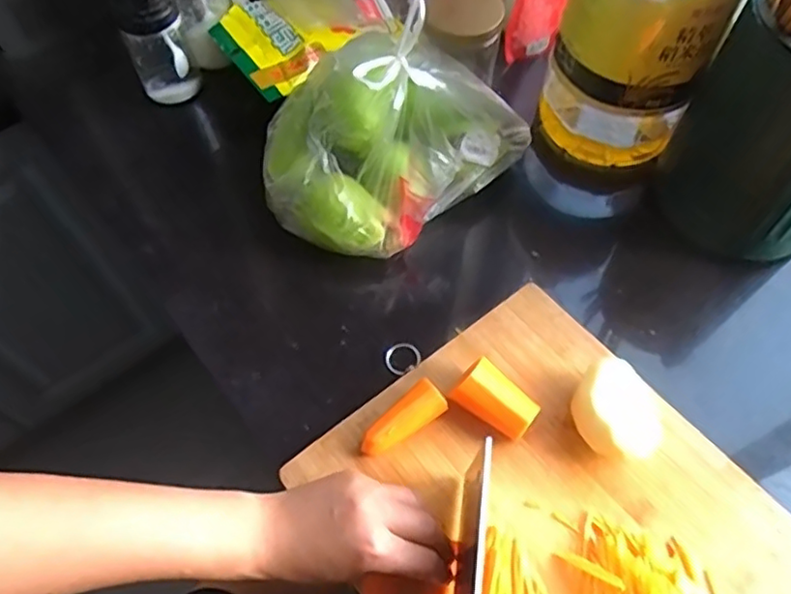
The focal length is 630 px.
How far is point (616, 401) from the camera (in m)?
0.455
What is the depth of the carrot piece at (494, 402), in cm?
48.1
